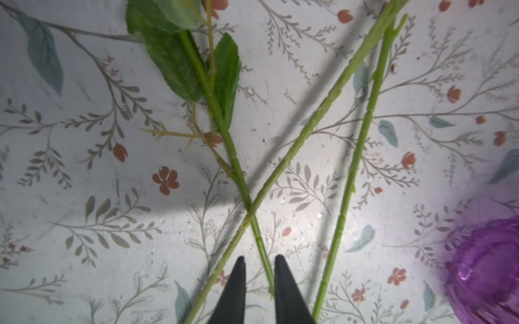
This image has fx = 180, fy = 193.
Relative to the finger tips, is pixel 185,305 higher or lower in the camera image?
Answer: Lower
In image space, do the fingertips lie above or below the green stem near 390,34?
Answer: Below
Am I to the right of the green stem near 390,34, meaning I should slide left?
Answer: Nope
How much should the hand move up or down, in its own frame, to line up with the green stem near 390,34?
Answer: 4.1 inches up
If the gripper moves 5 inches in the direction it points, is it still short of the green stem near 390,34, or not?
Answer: Nope
